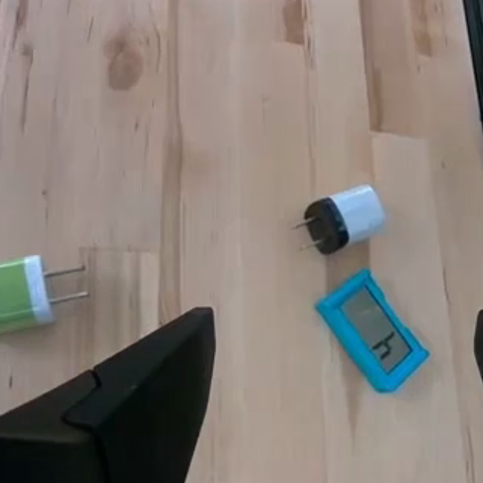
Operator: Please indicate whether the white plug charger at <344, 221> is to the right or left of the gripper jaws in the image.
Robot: right
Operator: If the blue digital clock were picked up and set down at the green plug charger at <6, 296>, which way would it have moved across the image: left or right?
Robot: left
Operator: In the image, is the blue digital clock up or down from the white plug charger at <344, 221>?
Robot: down
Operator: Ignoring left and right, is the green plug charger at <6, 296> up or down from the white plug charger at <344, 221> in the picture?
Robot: down
